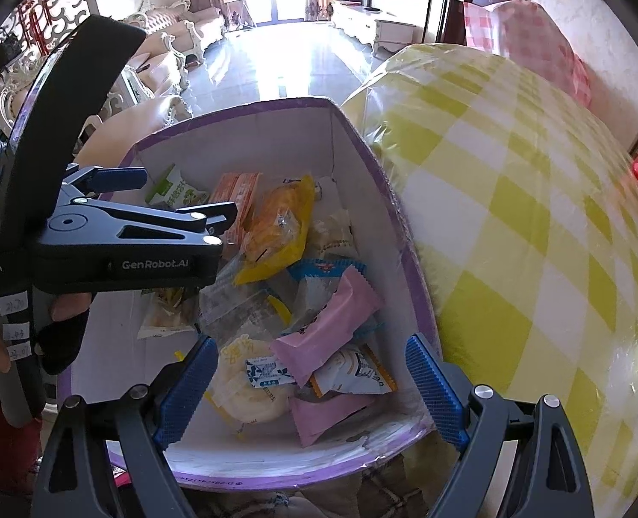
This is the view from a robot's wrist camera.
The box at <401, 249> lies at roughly fifteen centimetres from the camera.
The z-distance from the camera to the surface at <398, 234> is sixteen centimetres.
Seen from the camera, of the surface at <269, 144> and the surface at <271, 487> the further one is the surface at <269, 144>.
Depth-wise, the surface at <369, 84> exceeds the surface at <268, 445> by nine centimetres.
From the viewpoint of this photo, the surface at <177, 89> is one hundred sixty-seven centimetres away.
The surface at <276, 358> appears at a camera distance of eighteen centimetres.
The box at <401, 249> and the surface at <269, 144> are twenty-two centimetres apart.
